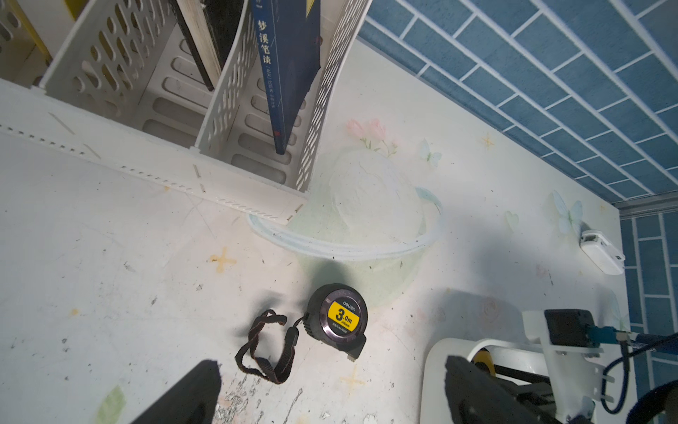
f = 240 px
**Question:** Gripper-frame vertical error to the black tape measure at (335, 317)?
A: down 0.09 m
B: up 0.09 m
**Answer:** A

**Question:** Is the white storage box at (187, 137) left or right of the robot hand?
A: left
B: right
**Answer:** A

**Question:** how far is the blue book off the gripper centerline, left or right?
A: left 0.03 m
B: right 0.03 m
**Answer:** A

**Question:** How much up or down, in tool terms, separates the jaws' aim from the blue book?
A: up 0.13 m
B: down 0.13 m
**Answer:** A

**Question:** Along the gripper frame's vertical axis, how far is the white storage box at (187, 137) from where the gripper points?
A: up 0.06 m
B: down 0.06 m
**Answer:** A

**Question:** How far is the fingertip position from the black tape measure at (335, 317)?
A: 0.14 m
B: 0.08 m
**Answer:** A

